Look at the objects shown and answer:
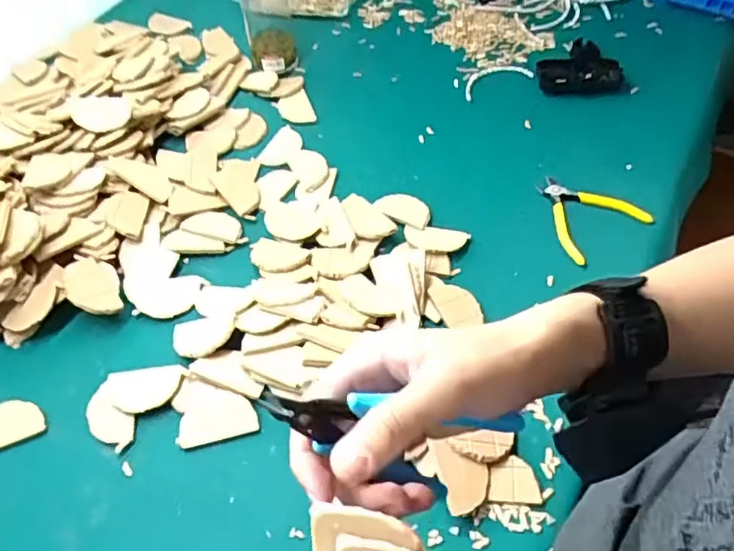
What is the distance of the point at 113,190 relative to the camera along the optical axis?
67.9 centimetres

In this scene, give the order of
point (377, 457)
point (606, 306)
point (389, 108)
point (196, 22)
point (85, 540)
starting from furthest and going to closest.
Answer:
point (196, 22), point (389, 108), point (85, 540), point (606, 306), point (377, 457)

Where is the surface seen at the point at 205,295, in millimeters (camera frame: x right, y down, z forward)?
(-169, 21, 619)

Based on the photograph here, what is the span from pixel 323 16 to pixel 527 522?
0.76 metres

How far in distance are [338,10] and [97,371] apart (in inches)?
25.32

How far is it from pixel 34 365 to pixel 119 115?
12.24 inches

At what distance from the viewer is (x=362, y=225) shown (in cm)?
65.5

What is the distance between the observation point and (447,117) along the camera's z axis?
2.632 ft

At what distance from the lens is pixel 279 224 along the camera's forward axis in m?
0.66

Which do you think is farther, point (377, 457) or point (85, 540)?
point (85, 540)

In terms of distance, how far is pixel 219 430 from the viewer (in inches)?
21.19

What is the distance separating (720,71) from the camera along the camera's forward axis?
83.5cm

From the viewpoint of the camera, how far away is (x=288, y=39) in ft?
2.73

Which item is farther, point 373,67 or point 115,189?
point 373,67

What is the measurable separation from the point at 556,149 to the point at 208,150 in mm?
467

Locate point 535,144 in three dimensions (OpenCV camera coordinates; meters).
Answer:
(0.230, -0.179, 0.810)

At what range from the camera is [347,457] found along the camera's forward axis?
0.22 meters

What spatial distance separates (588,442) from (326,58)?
2.325ft

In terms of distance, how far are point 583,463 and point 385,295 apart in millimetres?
322

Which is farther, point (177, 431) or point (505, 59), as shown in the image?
point (505, 59)

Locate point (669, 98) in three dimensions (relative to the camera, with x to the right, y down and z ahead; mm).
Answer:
(421, -246, 827)

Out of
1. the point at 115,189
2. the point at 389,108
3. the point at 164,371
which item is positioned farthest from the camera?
the point at 389,108

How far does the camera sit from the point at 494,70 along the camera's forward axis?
2.702 ft
